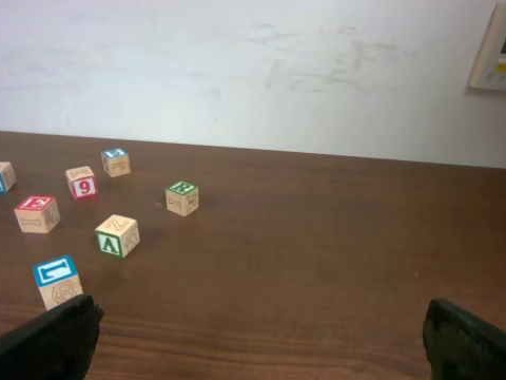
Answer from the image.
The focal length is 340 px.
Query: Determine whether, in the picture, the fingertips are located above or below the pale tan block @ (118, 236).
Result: below
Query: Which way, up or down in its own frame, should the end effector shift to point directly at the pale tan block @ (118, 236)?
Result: down
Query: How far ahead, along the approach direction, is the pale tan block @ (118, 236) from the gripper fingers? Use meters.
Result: 0.218 meters
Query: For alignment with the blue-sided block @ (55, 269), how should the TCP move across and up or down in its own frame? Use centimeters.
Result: 17.8 centimeters to the left and 11.4 centimeters down
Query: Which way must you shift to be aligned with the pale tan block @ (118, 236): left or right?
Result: left
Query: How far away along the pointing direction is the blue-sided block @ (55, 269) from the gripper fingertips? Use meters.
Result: 0.165 meters
